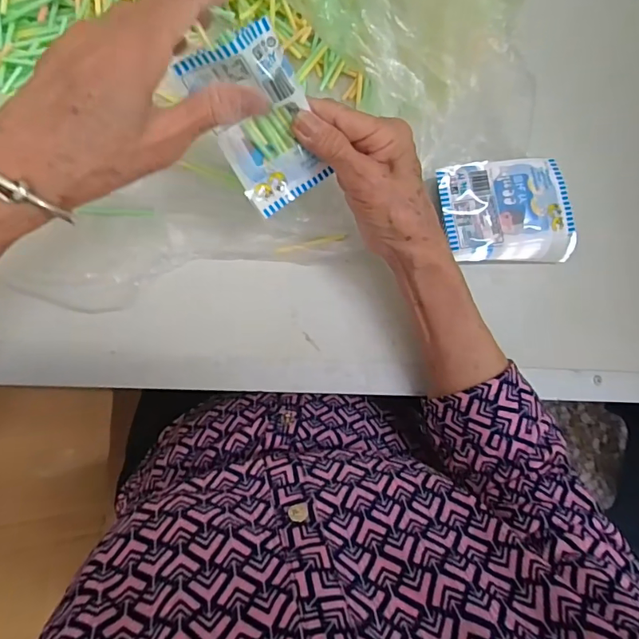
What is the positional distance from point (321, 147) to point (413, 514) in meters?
0.230

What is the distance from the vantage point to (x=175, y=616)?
0.240 m

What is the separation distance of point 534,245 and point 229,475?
0.284m

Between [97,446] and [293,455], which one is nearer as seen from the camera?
[293,455]

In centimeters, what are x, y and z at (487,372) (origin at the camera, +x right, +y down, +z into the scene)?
(11.5, 3.3, 31.4)

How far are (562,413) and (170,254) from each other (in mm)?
1011

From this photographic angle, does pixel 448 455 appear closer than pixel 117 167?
No

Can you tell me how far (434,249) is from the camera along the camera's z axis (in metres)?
0.289

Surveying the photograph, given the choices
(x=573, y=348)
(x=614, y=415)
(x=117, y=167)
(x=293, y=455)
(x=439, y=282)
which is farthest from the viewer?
(x=614, y=415)

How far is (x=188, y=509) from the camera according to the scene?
0.301m

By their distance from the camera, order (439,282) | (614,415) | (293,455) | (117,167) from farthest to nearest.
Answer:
(614,415) > (293,455) > (439,282) > (117,167)

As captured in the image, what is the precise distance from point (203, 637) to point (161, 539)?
68 mm

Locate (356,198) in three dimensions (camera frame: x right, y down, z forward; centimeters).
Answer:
(2.4, -7.7, 27.6)

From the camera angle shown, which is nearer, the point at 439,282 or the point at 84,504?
the point at 439,282

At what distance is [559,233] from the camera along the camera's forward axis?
0.349 m

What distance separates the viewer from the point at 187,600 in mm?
249

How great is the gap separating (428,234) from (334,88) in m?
0.162

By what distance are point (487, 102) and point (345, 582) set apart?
33.0 cm

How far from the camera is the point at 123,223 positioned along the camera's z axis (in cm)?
34.8

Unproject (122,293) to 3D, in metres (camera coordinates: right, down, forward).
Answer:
(-0.147, -0.022, 0.356)

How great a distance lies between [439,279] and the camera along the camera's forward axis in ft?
0.977

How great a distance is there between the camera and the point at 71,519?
50.7 cm

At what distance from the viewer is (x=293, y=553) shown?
0.270 metres
